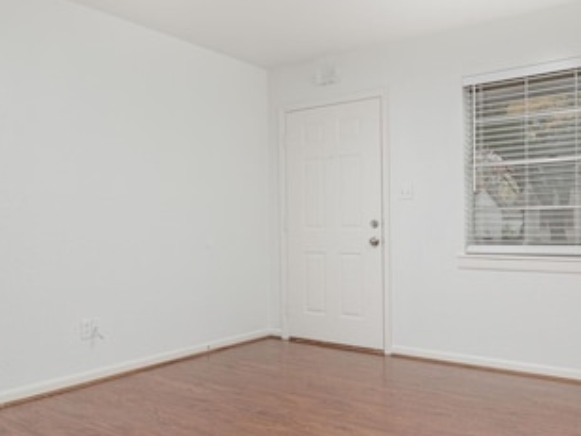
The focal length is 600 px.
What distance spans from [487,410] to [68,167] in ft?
9.64

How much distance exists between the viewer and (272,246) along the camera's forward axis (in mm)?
5740

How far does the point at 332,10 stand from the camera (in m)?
4.23

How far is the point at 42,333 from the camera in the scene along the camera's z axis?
3.61 m

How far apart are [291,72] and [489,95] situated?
180 cm

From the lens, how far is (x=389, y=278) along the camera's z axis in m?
5.03

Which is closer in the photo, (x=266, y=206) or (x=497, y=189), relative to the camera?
(x=497, y=189)

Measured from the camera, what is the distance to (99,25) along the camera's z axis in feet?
13.3

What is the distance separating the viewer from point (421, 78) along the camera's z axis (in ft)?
16.0

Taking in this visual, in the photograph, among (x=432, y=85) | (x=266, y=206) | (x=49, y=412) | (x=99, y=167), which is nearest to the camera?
(x=49, y=412)

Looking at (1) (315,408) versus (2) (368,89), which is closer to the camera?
(1) (315,408)

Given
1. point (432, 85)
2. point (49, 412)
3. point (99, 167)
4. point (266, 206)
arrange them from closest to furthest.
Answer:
point (49, 412), point (99, 167), point (432, 85), point (266, 206)

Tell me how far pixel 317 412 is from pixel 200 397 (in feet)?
2.46

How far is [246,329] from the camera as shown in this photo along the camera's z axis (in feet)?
17.9

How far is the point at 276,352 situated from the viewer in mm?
5077

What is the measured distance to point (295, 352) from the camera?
5099 millimetres

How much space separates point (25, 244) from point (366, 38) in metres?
3.06

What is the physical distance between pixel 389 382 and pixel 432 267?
1090 millimetres

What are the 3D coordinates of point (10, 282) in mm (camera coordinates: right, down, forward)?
(-1678, 383, 3432)

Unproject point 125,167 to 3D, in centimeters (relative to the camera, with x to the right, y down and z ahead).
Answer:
(-120, -37, 426)

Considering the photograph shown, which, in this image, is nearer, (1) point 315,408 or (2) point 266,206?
(1) point 315,408

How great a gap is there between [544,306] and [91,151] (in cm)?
328

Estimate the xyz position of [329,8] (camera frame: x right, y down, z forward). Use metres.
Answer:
(0.25, -1.44, 4.19)
